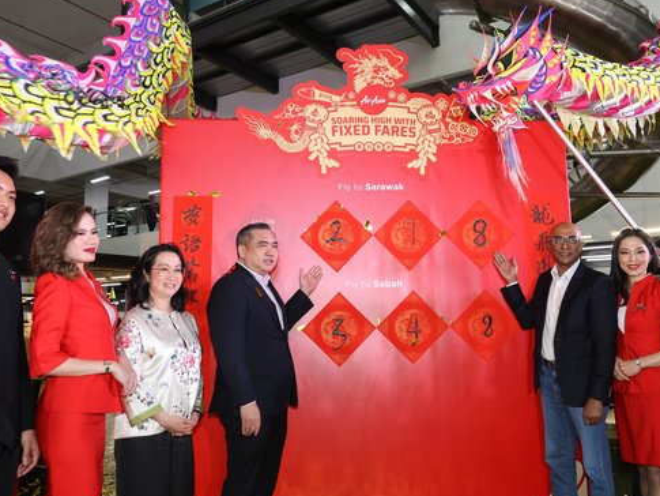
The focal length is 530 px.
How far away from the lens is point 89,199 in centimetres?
1274

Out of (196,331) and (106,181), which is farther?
(106,181)

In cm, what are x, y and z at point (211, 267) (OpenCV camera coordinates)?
(-60, 10, 277)

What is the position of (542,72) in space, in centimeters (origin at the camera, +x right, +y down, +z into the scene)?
(99, -81, 245)

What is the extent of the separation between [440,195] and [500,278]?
54 centimetres

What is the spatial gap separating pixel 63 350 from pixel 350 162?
1.61m

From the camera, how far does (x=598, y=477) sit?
2273 millimetres

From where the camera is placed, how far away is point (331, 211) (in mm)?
2829

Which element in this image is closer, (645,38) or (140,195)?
(645,38)

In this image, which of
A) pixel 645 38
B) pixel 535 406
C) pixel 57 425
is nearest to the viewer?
pixel 57 425

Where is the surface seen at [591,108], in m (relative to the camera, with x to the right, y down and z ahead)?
(1.32, -0.71, 2.65)

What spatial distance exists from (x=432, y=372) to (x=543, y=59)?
5.34ft

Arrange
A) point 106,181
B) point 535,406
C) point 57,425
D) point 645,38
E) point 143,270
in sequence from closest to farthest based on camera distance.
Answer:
point 57,425
point 143,270
point 535,406
point 645,38
point 106,181

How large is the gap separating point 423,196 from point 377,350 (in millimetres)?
850

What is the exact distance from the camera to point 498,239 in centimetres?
280

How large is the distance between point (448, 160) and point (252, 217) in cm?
108

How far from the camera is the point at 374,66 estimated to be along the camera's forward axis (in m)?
2.82

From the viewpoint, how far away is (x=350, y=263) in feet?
9.28

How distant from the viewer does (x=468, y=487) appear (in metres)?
2.70

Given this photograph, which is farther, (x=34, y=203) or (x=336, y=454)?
(x=34, y=203)

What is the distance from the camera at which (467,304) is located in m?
2.78

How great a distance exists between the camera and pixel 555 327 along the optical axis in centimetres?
243

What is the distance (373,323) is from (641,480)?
1.41 meters
